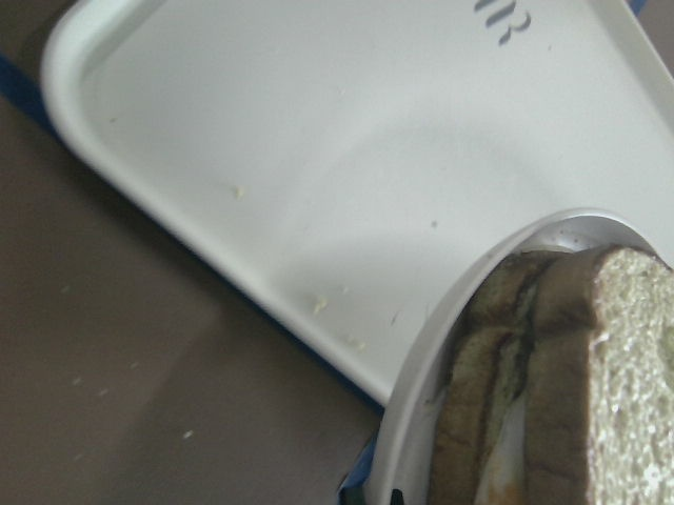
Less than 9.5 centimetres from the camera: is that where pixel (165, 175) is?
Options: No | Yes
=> No
